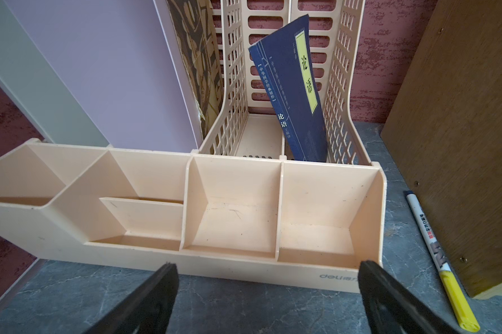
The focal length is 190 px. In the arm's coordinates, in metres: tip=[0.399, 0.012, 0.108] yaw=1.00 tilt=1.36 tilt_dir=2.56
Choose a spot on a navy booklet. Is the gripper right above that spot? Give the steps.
Navy booklet: pixel (281, 53)
Going straight down, the gripper lands at: (266, 328)
Error right in the picture ≈ 0.011 m
Error up in the picture ≈ 0.168 m
Picture right, in the arm's axes = (cos(yaw), sin(yaw)) = (cos(1.00), sin(1.00)) = (0.540, 0.841)
Picture up, in the arm's axes = (-sin(yaw), cos(yaw)) = (-0.841, 0.540)
Move = error right * picture right + error up * picture up = 0.011 * (0.540, 0.841) + 0.168 * (-0.841, 0.540) = (-0.135, 0.100) m
Goal = tip + move = (0.399, 0.012) + (-0.135, 0.100) = (0.264, 0.112) m
Length of the move = sqrt((-0.135)^2 + 0.100^2) = 0.168 m
Lined up (within 0.02 m)? 0.168 >= 0.02, so no
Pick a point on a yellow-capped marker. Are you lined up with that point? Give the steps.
Yellow-capped marker: pixel (467, 320)
Going straight down, the gripper lands at: (266, 328)
Error right in the picture ≈ 0.165 m
Error up in the picture ≈ 0.001 m
Picture right, in the arm's axes = (cos(yaw), sin(yaw)) = (cos(1.00), sin(1.00)) = (0.540, 0.841)
Picture up, in the arm's axes = (-sin(yaw), cos(yaw)) = (-0.841, 0.540)
Move = error right * picture right + error up * picture up = 0.165 * (0.540, 0.841) + 0.001 * (-0.841, 0.540) = (0.088, 0.139) m
Goal = tip + move = (0.399, 0.012) + (0.088, 0.139) = (0.487, 0.151) m
Length of the move = sqrt(0.088^2 + 0.139^2) = 0.165 m
Lined up (within 0.02 m)? 0.165 >= 0.02, so no
